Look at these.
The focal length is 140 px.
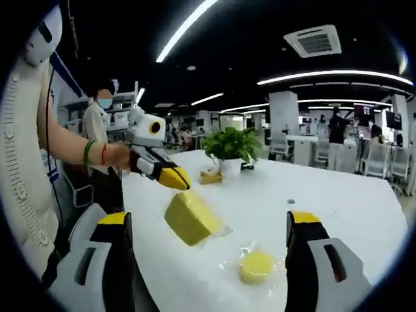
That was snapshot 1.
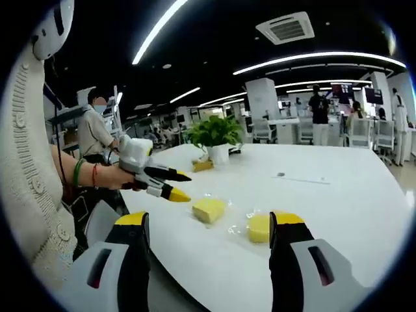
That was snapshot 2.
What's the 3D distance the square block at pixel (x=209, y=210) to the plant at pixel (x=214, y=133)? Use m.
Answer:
0.51 metres
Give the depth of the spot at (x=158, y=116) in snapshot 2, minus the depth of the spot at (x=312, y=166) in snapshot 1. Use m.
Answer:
2.96 metres
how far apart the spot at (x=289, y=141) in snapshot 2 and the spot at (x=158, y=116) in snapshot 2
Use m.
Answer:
5.02 metres
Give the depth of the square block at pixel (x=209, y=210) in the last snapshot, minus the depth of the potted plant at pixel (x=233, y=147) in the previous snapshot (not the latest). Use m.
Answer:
-0.38 metres
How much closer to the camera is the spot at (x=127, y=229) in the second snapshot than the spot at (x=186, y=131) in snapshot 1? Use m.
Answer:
5.58 metres
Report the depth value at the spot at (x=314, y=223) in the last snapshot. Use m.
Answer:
0.26 metres
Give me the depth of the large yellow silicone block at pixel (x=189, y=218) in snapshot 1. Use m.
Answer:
0.20 metres
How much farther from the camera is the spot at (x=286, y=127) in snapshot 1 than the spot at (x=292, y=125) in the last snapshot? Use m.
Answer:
1.86 metres
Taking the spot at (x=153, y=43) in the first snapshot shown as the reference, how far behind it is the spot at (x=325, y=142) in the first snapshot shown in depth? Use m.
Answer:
0.33 metres
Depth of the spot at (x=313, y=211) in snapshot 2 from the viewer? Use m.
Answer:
0.31 metres
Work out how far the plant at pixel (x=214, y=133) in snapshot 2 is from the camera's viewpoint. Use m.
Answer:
0.81 metres
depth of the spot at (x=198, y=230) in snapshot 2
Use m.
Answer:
0.37 metres
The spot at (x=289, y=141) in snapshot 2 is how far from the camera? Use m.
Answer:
2.83 metres
